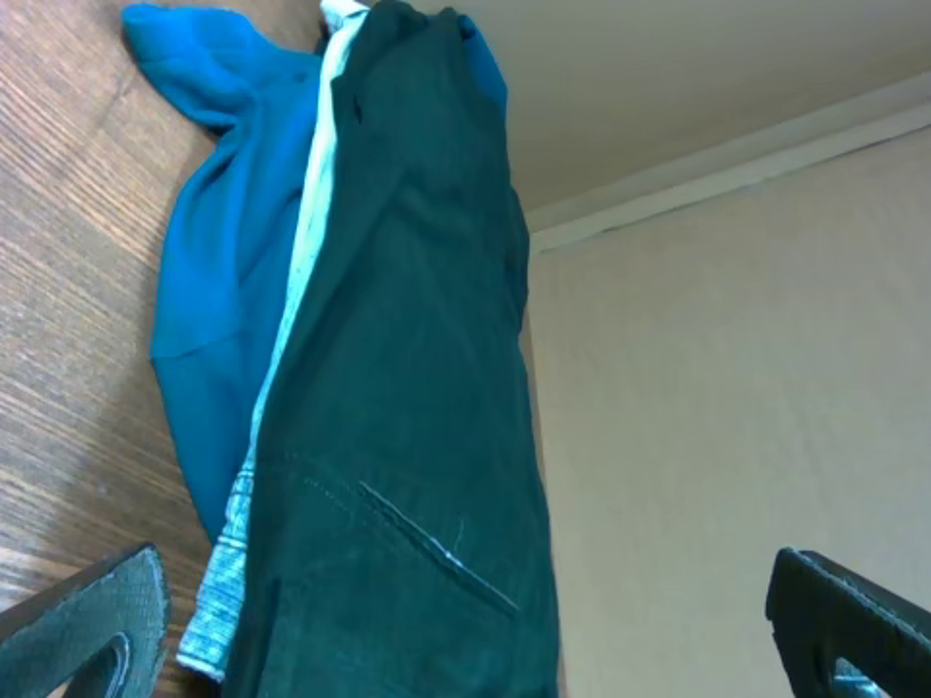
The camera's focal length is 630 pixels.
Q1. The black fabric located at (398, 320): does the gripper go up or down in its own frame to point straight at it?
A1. down

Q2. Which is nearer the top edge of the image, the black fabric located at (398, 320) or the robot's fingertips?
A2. the black fabric located at (398, 320)

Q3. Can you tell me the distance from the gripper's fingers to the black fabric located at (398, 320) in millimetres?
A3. 217

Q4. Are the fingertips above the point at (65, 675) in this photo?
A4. yes

